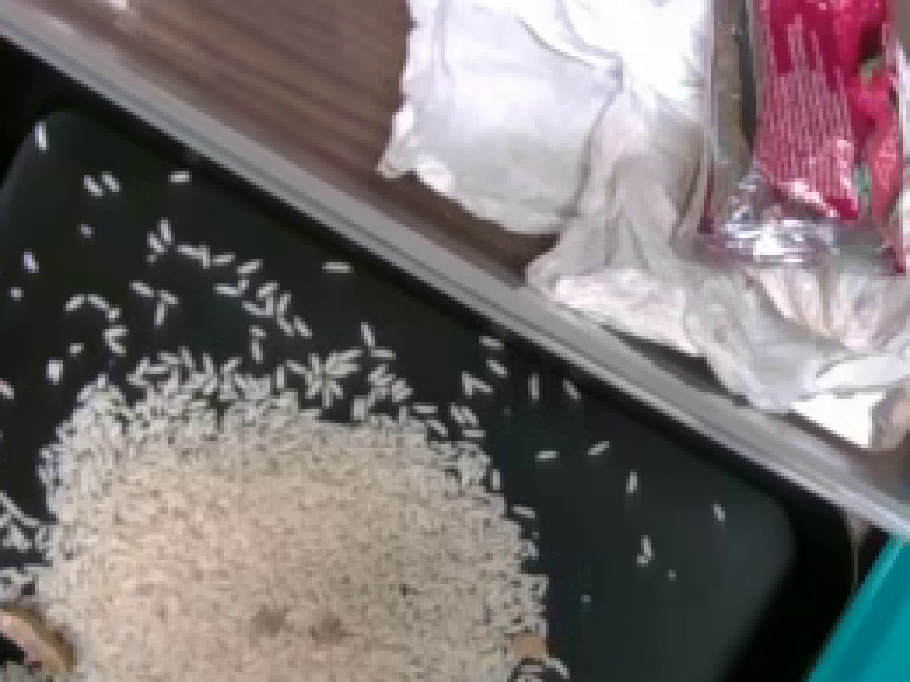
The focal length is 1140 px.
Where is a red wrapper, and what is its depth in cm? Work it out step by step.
Location: (796, 190)
Opposite edges: (712, 76), (897, 76)
Apparent size = 897 − 712 = 185 px
True size ≈ 4.4 cm
Distance = focal length × true size / apparent size = 1140 × 4.4 / 185 = 27.1 cm
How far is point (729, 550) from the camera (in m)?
0.325
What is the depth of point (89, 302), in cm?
32.2
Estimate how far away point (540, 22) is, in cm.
29.8
